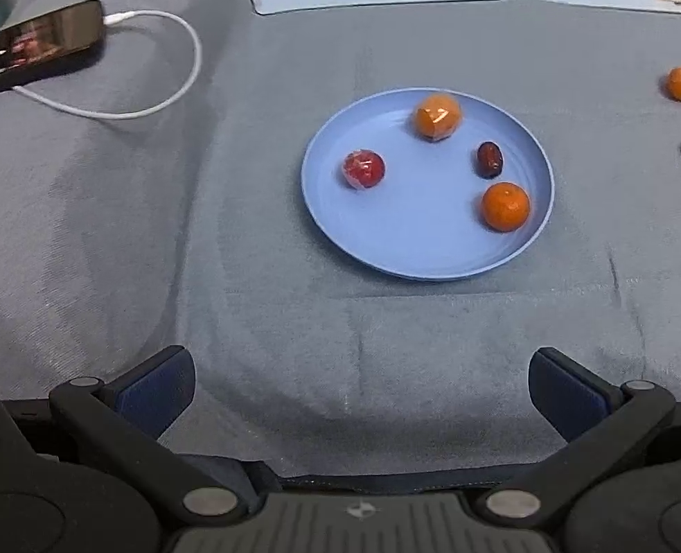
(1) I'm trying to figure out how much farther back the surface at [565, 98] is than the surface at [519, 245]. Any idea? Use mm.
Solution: 91 millimetres
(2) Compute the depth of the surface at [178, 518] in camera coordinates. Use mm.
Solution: 60 millimetres
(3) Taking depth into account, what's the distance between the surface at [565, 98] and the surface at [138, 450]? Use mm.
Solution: 492 millimetres
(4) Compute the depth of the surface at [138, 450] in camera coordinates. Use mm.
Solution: 75 millimetres
